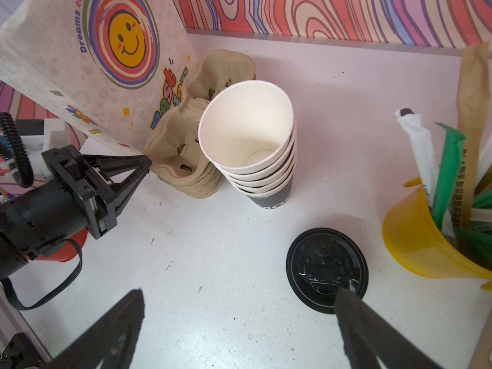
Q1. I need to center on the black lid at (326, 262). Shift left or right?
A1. right

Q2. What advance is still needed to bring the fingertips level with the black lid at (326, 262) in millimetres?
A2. 134

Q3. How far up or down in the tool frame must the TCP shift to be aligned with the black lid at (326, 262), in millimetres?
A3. down by 114

